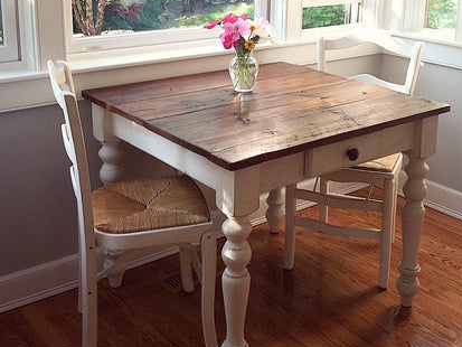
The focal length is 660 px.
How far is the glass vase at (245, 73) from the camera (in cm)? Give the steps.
Endpoints: (246, 55), (245, 92)
Real span ≈ 14.2 cm
Span in pixels = √((246 - 245)² + (92 - 55)²) = 37 px
Distance = focal length × real span / span in pixels = 660 × 14.2 / 37 = 253.3 cm
